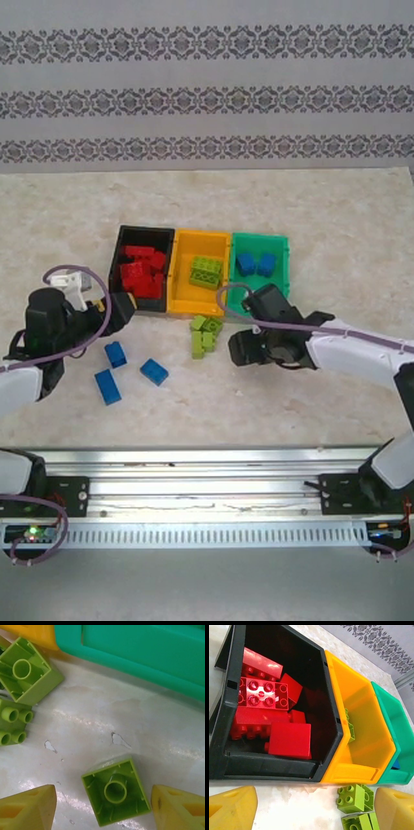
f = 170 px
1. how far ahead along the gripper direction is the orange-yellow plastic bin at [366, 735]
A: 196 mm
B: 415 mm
A
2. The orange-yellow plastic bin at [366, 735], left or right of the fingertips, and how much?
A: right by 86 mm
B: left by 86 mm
A
